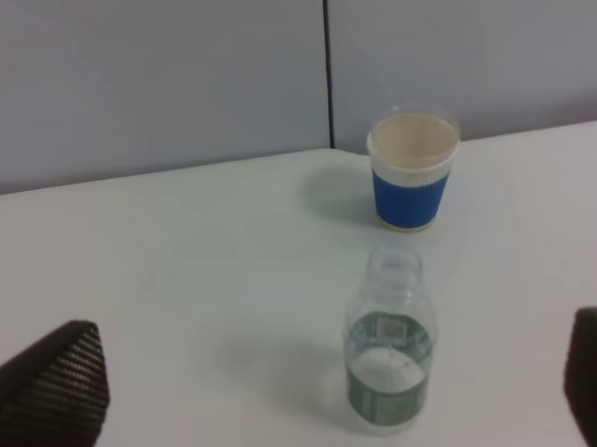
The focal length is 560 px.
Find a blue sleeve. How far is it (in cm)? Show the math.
Position in the image: (409, 203)
Edge pixels: (376, 200), (439, 202)
Span in pixels = √((439 - 376)² + (202 - 200)²) = 63 px
Actual span ≈ 5.6 cm
Distance = focal length × actual span / span in pixels = 560 × 5.6 / 63 = 49.8 cm
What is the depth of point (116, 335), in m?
0.469
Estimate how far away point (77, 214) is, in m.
0.574
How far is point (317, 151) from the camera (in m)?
0.628
